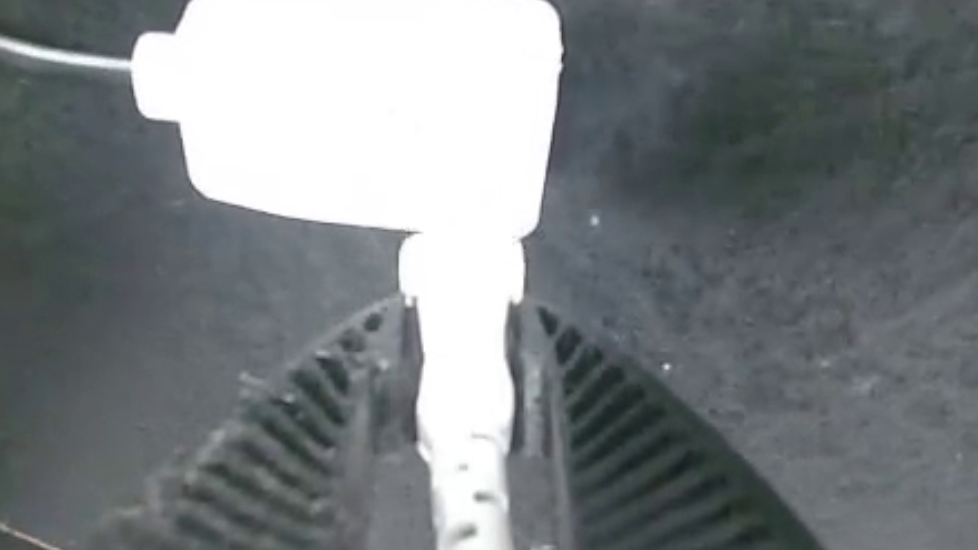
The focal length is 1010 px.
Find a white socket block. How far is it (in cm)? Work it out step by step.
Location: (335, 99)
Edges: (134, 78), (551, 122)
Apparent span = sqrt((551 - 134)^2 + (122 - 78)^2) = 419 px
Real span ≈ 5.7 cm
Depth = focal length * real span / apparent span = 1010 * 5.7 / 419 = 13.7 cm
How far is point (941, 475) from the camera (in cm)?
19.3
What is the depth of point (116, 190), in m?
0.165
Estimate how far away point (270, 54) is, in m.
0.131
